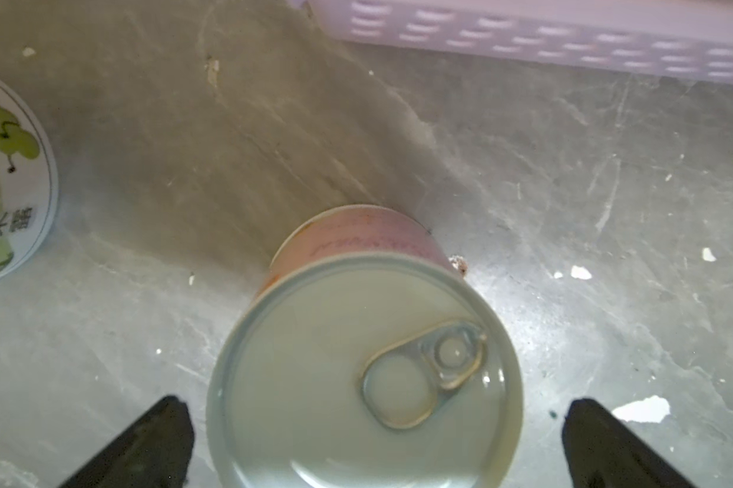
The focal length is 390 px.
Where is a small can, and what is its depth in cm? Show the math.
Location: (366, 392)
Edges: (239, 321), (505, 473)
Span in the image = sqrt((505 - 239)^2 + (473 - 321)^2) = 306 px
Real span ≈ 7.5 cm
Distance = focal length * real span / span in the image = 390 * 7.5 / 306 = 9.6 cm
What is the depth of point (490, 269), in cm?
15.7
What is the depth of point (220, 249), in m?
0.148
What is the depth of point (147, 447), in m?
0.085
